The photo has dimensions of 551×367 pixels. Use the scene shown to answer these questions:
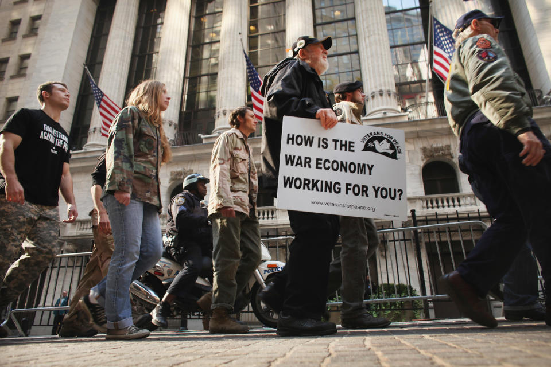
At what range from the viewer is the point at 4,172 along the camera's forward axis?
2.89 metres

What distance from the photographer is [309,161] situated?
251 cm

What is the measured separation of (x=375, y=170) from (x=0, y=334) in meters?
3.51

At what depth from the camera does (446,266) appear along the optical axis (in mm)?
12562

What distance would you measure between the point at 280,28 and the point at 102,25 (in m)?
13.5

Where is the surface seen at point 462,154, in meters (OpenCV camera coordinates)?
(1.44, -0.22, 2.74)

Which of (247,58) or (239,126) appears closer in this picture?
(239,126)

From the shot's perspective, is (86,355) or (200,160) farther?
(200,160)

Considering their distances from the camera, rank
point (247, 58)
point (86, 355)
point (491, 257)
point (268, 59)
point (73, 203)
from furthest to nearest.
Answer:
point (268, 59)
point (247, 58)
point (73, 203)
point (491, 257)
point (86, 355)

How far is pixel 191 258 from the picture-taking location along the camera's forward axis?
13.4ft

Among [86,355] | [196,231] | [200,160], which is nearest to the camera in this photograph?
[86,355]

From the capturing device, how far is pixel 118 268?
8.92 ft

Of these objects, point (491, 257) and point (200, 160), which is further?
point (200, 160)

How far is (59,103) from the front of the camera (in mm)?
3572

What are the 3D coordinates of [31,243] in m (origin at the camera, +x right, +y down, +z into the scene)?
(-2.06, 0.51, 3.00)

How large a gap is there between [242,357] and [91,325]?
237 cm

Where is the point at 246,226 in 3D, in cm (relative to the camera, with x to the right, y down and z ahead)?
(-32, 48, 390)

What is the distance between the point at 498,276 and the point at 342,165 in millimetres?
1200

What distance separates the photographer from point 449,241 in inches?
206

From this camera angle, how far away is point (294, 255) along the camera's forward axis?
2.39 metres

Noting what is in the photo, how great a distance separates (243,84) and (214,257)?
57.8ft

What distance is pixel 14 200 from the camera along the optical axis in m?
2.84

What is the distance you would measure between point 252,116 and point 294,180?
1.91 meters
